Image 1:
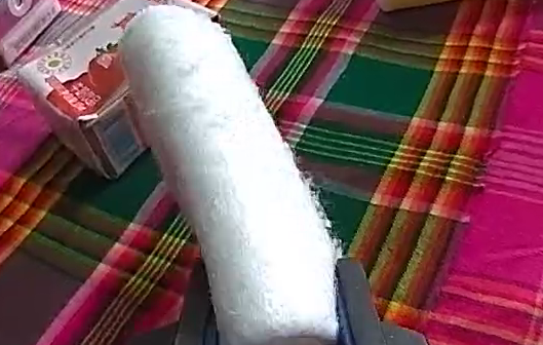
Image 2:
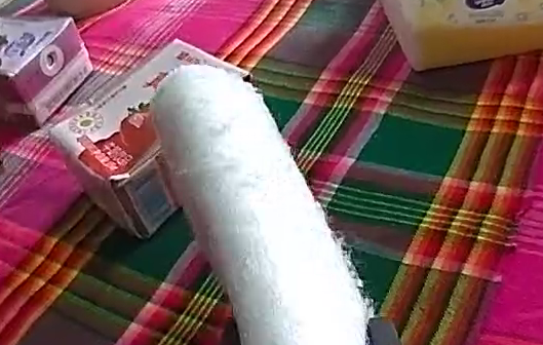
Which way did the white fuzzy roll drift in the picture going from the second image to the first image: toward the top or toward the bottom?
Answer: Toward the top
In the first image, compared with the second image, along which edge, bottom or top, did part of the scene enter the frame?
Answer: Bottom
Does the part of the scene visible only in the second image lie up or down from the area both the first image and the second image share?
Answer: Up
